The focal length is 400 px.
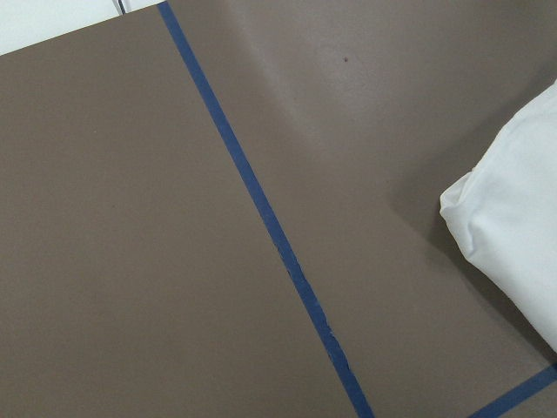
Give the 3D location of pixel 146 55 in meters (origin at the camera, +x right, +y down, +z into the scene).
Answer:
(-0.111, -0.131, 0.339)

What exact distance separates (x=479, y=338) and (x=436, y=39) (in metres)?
0.254

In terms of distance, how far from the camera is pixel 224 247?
29.7 cm

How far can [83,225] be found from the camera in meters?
0.296

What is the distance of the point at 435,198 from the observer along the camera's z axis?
1.043ft

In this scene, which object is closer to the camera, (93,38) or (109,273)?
(109,273)

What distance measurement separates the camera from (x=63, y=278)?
0.935 feet

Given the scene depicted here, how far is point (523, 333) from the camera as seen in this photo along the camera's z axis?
0.957ft

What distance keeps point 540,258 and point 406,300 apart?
108 millimetres

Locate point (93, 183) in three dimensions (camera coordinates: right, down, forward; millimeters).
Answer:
(-140, -21, 305)

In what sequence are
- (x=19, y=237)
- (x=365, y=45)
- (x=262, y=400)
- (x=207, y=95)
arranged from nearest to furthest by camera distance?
(x=262, y=400)
(x=19, y=237)
(x=207, y=95)
(x=365, y=45)

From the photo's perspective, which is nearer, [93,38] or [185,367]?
[185,367]

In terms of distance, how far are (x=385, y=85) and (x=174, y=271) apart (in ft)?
0.750

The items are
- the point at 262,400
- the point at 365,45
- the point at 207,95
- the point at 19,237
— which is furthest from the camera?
the point at 365,45

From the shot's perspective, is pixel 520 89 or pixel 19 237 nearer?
pixel 19 237

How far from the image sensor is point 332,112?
33.3 centimetres

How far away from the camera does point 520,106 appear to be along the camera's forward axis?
0.346 metres

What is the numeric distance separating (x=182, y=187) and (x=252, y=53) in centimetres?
13.2

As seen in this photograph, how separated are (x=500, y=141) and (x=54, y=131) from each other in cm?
35.2

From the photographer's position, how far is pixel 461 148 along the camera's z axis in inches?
13.07

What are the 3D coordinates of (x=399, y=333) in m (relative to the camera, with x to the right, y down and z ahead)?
(0.086, 0.086, 0.286)

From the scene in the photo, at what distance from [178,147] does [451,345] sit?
0.249 meters

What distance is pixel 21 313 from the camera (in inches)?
10.90
